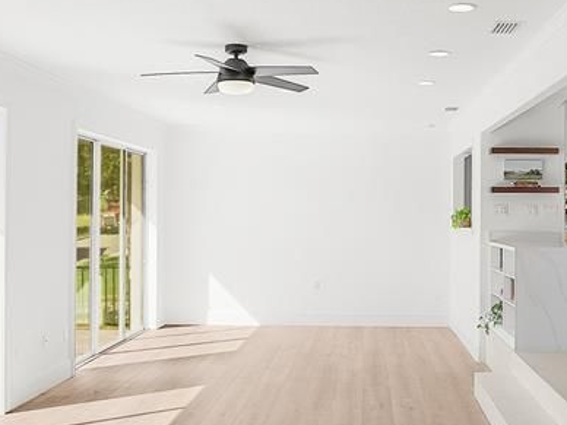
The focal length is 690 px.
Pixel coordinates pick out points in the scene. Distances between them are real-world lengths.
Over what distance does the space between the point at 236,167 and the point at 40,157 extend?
3.70 metres

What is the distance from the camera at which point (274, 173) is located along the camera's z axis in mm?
9422

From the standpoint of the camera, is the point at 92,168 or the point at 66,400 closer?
the point at 66,400

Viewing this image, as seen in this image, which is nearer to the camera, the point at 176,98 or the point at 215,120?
the point at 176,98

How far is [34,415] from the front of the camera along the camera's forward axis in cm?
541

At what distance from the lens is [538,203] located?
6.91m

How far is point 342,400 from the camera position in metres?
5.60

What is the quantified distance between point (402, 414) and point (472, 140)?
3.36m

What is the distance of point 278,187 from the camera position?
942 cm

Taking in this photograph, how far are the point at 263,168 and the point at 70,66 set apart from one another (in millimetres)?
4023

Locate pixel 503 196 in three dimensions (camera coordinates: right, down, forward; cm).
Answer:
(226, -17, 686)

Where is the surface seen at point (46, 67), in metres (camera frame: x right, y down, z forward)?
(-1.89, -1.17, 5.81)

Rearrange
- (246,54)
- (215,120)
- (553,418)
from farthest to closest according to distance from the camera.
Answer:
(215,120) > (246,54) > (553,418)

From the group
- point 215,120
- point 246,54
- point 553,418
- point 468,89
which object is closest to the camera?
point 553,418

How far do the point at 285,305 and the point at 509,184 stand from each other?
12.2 feet

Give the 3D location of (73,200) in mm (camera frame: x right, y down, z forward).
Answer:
(-1907, -109, 6611)

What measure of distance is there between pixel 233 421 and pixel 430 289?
468cm

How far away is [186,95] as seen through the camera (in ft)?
23.0

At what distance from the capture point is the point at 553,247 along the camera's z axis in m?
5.65

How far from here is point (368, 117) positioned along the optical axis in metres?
8.09

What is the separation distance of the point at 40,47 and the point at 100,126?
224cm

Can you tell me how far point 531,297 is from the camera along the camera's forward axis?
5593mm

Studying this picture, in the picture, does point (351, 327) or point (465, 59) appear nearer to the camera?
point (465, 59)
